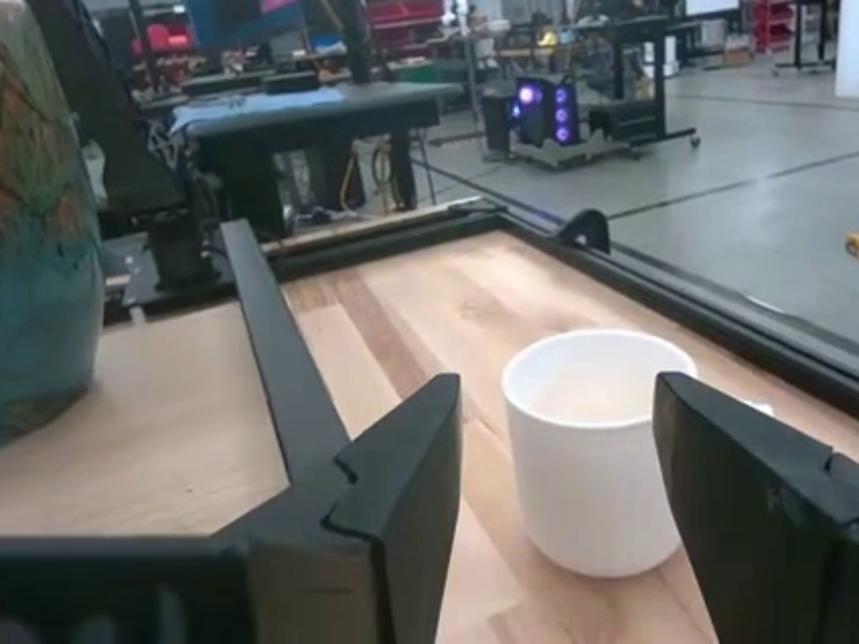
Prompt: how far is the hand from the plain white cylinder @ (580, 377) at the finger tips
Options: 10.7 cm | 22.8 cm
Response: 22.8 cm

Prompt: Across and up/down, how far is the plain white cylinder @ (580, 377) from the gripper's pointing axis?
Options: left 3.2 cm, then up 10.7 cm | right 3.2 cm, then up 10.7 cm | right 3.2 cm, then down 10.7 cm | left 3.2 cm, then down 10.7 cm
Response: right 3.2 cm, then down 10.7 cm

